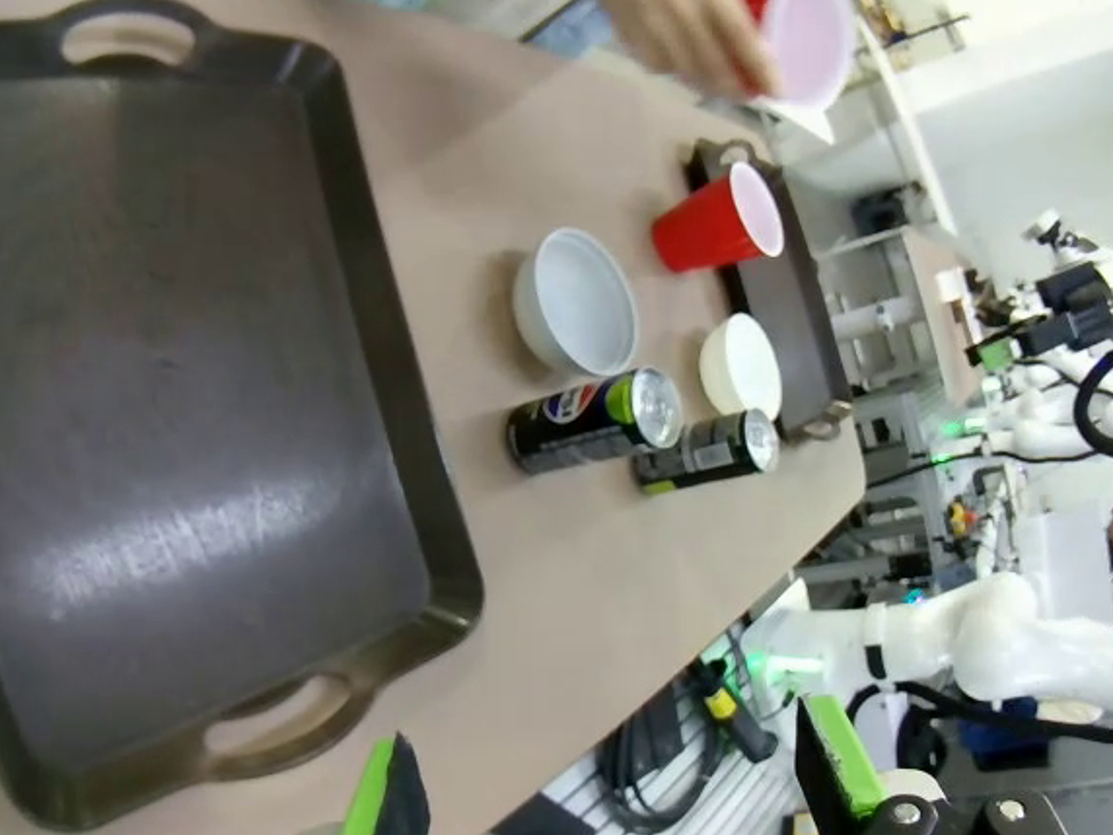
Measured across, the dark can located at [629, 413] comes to 2 in.
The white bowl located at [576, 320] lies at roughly 22 in from the camera.
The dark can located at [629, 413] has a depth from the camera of 17 in.
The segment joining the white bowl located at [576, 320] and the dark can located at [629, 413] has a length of 6 in.
